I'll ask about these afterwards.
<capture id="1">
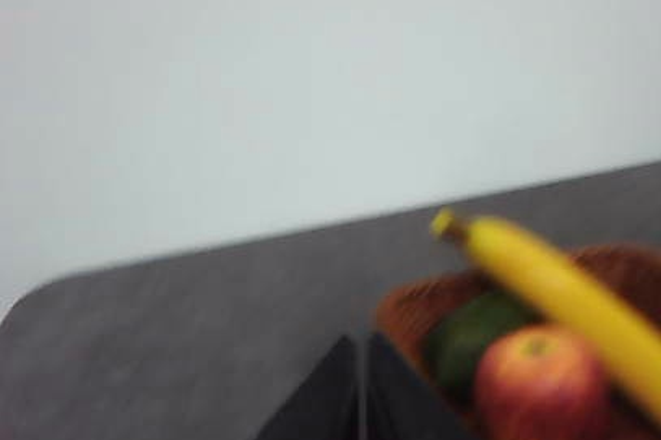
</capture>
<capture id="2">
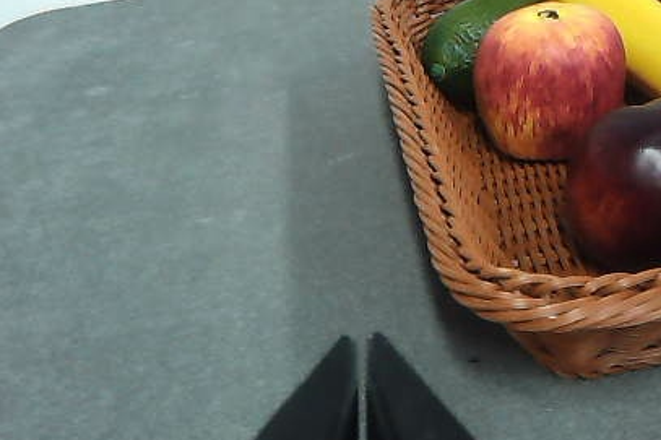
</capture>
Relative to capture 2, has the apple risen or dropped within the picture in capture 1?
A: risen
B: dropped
B
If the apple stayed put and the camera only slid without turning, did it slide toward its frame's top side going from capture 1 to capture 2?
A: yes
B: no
B
